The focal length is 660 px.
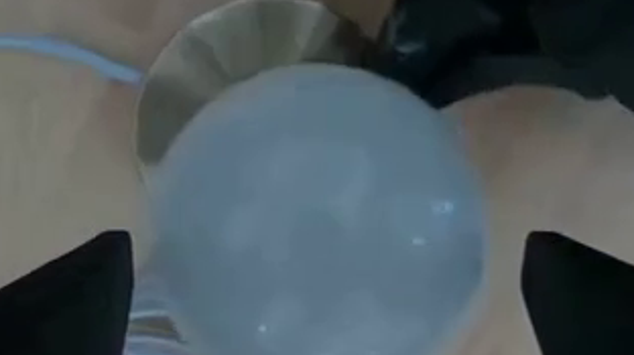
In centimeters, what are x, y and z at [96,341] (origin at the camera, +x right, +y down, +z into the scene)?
(-3.0, 2.3, 9.0)

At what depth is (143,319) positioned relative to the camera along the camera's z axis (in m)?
0.253

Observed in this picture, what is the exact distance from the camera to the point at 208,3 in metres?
0.234

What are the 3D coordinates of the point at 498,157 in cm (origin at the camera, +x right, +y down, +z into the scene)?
(7.0, -0.8, 26.3)

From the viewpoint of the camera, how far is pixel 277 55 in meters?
0.239

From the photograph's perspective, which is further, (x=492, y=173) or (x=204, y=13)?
(x=492, y=173)

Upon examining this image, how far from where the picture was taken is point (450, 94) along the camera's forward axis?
0.198 meters

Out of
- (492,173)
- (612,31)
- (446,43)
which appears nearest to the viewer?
(612,31)

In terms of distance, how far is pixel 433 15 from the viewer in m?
0.178

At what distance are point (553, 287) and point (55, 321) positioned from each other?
6.9cm

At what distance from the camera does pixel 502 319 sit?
0.277 meters

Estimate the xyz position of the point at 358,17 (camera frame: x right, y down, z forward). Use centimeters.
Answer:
(1.5, -5.9, 24.3)

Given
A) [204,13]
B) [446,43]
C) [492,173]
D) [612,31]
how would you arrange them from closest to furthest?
[612,31] < [446,43] < [204,13] < [492,173]

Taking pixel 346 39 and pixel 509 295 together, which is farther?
pixel 509 295

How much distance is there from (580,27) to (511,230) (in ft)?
0.495

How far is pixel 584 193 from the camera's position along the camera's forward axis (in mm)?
271

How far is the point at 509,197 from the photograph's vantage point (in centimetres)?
26.6

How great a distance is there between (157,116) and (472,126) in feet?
0.392

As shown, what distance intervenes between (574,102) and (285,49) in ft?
0.374

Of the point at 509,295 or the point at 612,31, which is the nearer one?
the point at 612,31

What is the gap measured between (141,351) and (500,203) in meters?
0.151

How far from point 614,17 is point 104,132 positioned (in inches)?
6.94

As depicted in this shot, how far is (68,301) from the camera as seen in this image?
80 mm
